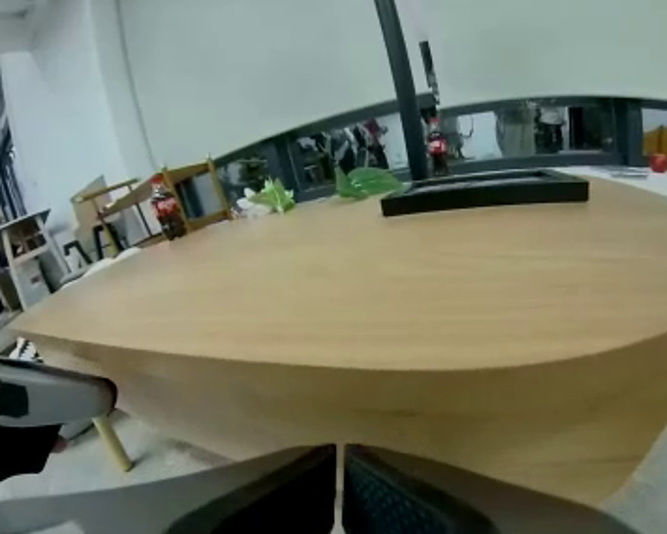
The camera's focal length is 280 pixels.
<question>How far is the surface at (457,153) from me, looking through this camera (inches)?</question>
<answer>Approx. 47.7 inches</answer>
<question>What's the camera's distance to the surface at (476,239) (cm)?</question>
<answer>Approx. 12.8 centimetres</answer>
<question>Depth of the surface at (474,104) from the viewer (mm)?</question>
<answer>Approx. 1006 millimetres</answer>
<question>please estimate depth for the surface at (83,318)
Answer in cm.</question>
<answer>Approx. 17.9 centimetres</answer>
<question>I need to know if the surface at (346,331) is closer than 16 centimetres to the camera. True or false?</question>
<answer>True</answer>
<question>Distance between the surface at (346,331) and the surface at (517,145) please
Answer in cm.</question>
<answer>Approx. 145.6 centimetres</answer>
